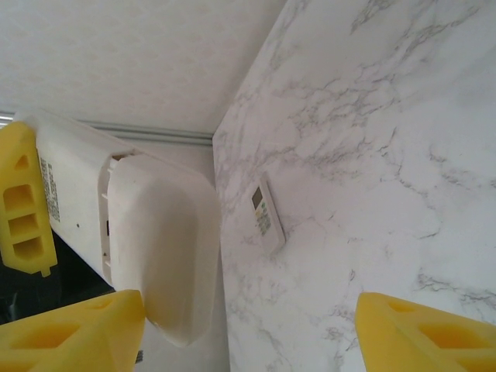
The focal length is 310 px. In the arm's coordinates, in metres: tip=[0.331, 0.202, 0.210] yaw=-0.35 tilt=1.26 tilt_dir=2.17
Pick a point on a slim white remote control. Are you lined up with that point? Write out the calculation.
Slim white remote control: pixel (266, 215)
Going straight down, the gripper lands at: (249, 306)
Error right in the picture: about -0.363 m, after correcting for the viewing angle (in raw pixels, the point is right of the landing spot)
Error up in the picture: about 0.055 m
Picture right, in the arm's axes = (cos(yaw), sin(yaw)) = (cos(-0.35), sin(-0.35)) = (0.939, -0.343)
Picture up, in the arm's axes = (-sin(yaw), cos(yaw)) = (0.343, 0.939)
Move = error right * picture right + error up * picture up = -0.363 * (0.939, -0.343) + 0.055 * (0.343, 0.939) = (-0.322, 0.176) m
Goal = tip + move = (0.331, 0.202) + (-0.322, 0.176) = (0.009, 0.378) m
Length of the move = sqrt((-0.322)^2 + 0.176^2) = 0.367 m
Lined up (within 0.02 m)? 0.367 >= 0.02, so no
